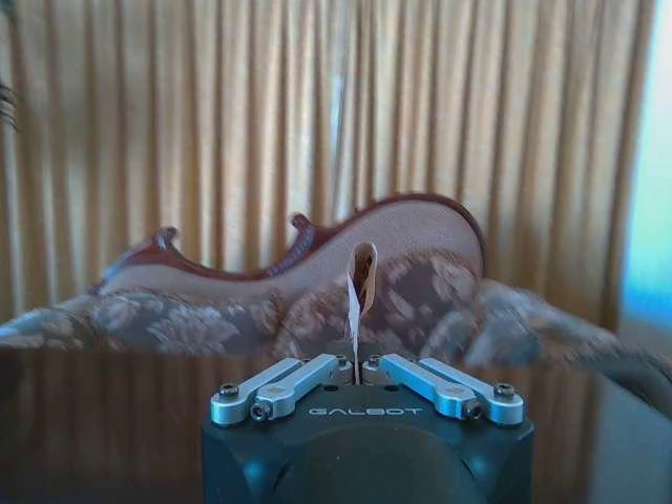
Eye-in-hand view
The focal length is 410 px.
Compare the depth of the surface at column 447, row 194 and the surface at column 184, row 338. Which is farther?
the surface at column 447, row 194
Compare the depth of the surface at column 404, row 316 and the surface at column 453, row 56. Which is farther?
the surface at column 453, row 56
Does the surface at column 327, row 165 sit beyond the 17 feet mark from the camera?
no
